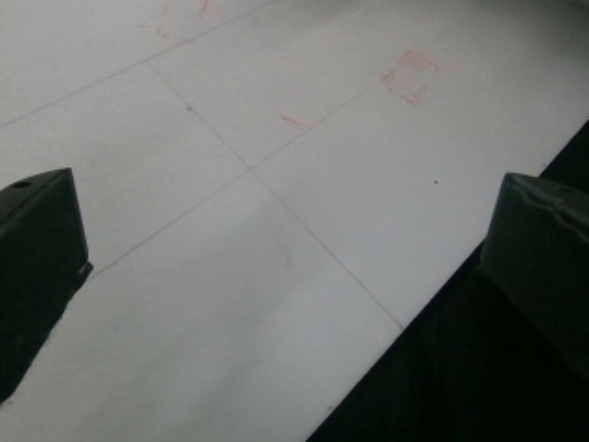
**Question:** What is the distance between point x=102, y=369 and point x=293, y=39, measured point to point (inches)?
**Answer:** 9 inches

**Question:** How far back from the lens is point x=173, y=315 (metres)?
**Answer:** 0.17 metres

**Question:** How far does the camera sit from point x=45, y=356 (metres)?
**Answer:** 0.15 metres

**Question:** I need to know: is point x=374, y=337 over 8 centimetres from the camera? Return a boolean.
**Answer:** True

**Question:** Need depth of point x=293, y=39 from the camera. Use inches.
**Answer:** 10 inches

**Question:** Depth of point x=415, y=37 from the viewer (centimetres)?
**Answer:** 29 centimetres

